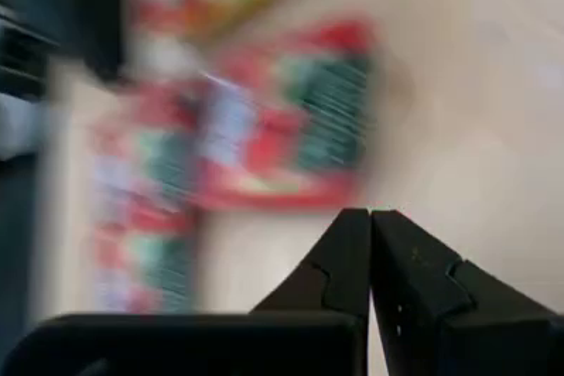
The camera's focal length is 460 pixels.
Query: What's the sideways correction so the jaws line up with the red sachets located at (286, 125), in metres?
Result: left 0.024 metres
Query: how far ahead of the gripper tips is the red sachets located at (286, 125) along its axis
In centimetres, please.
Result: around 5.7 centimetres
